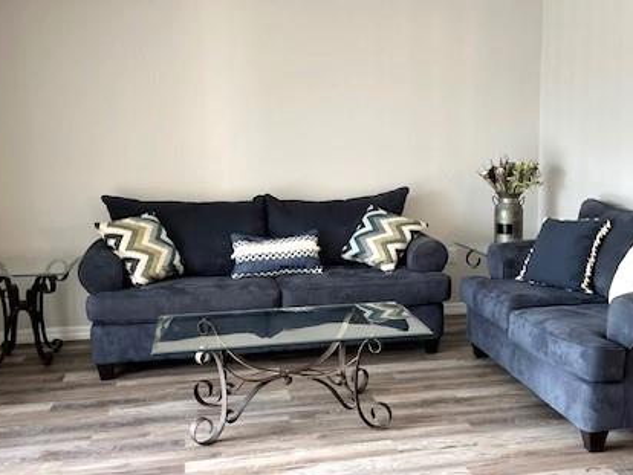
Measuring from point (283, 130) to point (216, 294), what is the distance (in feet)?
4.76

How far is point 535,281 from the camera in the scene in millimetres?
3995

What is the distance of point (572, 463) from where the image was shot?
2942 millimetres

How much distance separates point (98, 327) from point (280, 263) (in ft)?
3.71

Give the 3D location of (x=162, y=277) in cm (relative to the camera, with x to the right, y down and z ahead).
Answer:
(-93, 24, 438)

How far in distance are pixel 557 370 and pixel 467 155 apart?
2.45 metres

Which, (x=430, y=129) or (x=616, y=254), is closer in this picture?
(x=616, y=254)

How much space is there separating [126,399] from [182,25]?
2.52 metres

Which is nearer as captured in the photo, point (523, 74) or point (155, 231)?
point (155, 231)

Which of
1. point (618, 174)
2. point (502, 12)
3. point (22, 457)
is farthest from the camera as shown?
point (502, 12)

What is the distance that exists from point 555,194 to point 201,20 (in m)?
2.85

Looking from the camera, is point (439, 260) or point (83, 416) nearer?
point (83, 416)

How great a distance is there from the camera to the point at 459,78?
5180 mm

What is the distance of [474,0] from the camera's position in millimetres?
5107

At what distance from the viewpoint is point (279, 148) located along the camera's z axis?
5.05 m

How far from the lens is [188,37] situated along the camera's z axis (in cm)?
487

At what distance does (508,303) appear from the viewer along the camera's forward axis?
3654 millimetres

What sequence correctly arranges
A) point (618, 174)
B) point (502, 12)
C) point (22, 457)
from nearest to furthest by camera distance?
1. point (22, 457)
2. point (618, 174)
3. point (502, 12)

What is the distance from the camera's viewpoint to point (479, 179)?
5.31m

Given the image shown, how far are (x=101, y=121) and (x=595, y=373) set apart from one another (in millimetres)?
3529

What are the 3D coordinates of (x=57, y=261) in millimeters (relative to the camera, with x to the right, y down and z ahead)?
(-1598, 147, 4517)

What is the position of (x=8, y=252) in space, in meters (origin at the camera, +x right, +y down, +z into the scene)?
(-2.04, 0.10, 4.87)

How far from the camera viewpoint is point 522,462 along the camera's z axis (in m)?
2.97
